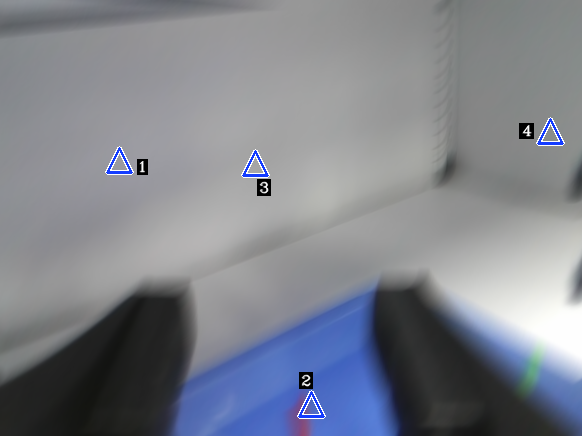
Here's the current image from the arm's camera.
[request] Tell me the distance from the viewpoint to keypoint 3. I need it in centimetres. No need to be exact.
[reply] ~51 cm
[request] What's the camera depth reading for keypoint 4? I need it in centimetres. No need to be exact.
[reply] ~53 cm
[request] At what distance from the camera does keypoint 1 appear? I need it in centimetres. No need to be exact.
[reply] ~43 cm
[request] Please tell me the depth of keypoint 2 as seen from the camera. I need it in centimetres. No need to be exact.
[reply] ~30 cm
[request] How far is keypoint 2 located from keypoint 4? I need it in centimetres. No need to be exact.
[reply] ~43 cm
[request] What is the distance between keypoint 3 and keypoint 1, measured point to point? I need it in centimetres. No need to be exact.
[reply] ~15 cm
